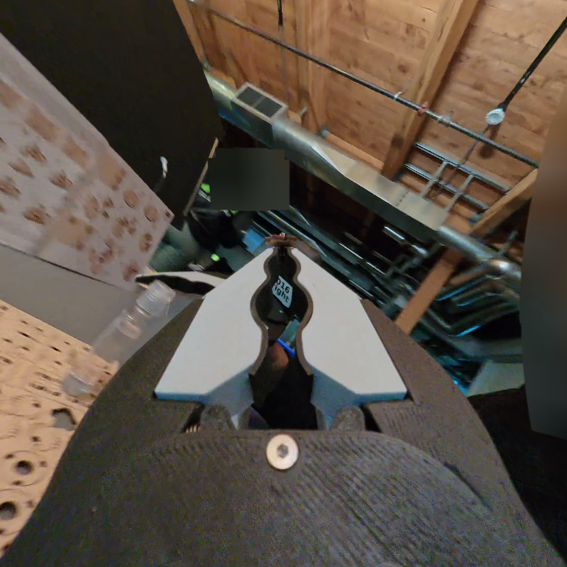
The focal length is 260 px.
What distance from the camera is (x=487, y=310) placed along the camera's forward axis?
3.26 meters

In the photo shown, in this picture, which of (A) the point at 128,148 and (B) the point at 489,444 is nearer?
(B) the point at 489,444

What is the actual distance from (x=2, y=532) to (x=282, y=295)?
25.0 cm

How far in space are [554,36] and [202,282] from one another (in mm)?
2837

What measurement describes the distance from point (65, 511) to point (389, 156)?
3425mm

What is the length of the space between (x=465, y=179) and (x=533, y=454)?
3.55m

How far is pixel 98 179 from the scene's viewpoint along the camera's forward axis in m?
0.35

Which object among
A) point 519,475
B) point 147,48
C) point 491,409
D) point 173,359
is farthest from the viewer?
point 147,48

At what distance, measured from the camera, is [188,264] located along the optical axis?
1.73 meters

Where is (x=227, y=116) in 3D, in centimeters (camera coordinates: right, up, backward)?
(-79.0, 238.0, -361.6)

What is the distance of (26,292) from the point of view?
239 millimetres

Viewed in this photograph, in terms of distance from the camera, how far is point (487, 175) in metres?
2.69

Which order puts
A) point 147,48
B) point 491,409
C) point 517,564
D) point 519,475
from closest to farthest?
1. point 517,564
2. point 519,475
3. point 491,409
4. point 147,48

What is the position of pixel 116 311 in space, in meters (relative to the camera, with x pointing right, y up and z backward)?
(-0.221, -0.035, -0.353)

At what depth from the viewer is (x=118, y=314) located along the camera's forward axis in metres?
0.35

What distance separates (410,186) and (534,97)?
4.809 feet

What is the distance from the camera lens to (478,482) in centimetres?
5.1

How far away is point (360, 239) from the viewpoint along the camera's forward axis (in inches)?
193.78

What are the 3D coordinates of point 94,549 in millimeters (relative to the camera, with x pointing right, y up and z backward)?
(-28, -39, -41)

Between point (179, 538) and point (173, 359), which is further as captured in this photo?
point (173, 359)

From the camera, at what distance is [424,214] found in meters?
2.72

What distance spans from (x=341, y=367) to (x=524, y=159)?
2.66 m
